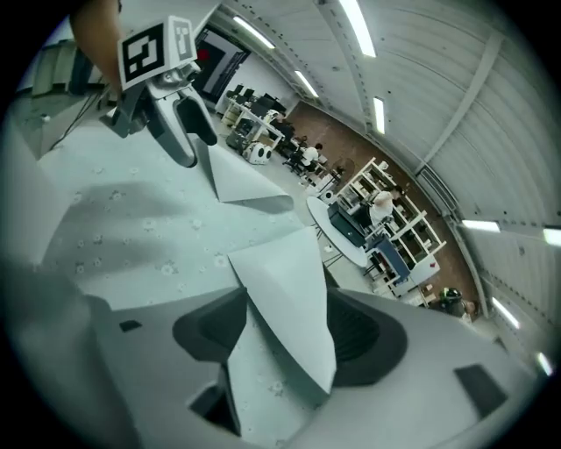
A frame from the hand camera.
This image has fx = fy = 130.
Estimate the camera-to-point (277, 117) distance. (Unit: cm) 283.1
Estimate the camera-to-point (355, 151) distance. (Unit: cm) 391.2
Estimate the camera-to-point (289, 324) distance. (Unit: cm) 18.5
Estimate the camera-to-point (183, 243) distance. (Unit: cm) 17.0
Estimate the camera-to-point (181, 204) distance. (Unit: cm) 20.7
